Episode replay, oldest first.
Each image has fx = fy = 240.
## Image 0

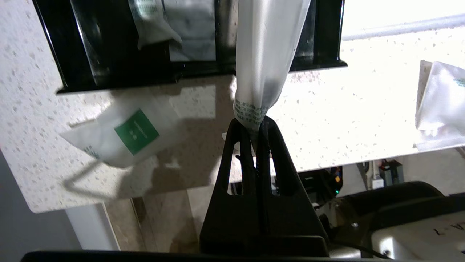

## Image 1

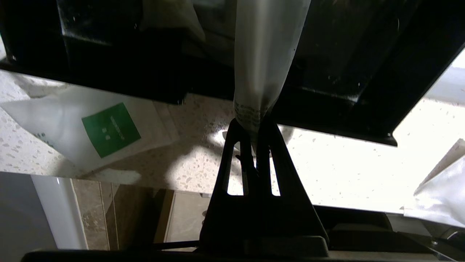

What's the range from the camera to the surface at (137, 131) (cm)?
~15.9 centimetres
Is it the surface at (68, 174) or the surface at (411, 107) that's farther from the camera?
the surface at (68, 174)
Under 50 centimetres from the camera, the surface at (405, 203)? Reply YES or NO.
YES
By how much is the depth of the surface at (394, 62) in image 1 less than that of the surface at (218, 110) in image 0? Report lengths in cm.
8.3 centimetres
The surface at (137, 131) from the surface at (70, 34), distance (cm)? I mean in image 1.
~6.7 centimetres
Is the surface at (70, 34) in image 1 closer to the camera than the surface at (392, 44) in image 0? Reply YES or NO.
YES
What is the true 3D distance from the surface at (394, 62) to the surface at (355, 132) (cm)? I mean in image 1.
~5.1 centimetres
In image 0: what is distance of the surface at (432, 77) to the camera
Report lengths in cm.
~22.2 centimetres
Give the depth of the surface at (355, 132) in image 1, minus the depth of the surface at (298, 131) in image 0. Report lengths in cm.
-10.5 centimetres
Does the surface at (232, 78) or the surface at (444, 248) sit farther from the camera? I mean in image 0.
the surface at (444, 248)
